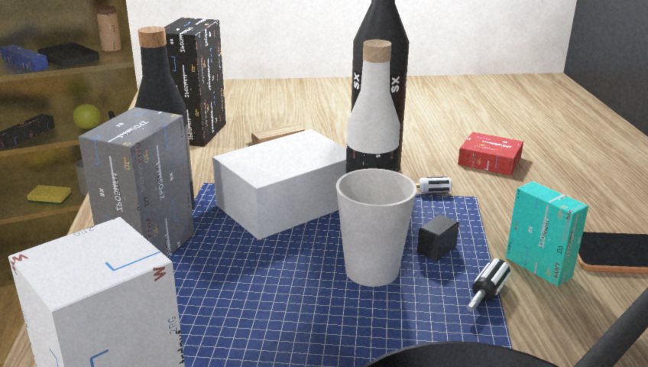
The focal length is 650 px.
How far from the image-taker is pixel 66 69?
1.91 meters

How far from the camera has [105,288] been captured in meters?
0.35

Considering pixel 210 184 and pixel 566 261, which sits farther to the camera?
pixel 210 184

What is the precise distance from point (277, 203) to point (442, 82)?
2.128 feet

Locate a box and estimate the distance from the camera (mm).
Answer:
[280, 182], 763 mm

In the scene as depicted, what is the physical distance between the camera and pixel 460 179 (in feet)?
3.05

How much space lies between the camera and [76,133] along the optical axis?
6.730 feet

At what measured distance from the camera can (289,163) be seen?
0.80 m

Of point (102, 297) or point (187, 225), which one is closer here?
point (102, 297)

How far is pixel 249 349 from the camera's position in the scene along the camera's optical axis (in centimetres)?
61.0

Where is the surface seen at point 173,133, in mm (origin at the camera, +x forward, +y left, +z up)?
(708, 163, 54)

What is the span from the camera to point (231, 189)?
80.1 centimetres

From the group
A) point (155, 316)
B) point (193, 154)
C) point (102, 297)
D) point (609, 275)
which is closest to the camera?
point (102, 297)

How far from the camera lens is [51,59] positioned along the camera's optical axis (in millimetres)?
1951

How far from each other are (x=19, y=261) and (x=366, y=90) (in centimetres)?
42.7

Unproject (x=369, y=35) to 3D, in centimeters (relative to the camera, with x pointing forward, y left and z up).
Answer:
(85.1, -5.9, 19.3)

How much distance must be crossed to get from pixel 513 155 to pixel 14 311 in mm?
1676

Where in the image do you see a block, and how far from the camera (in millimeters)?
[438,237], 726 millimeters

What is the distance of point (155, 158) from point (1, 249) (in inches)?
73.45
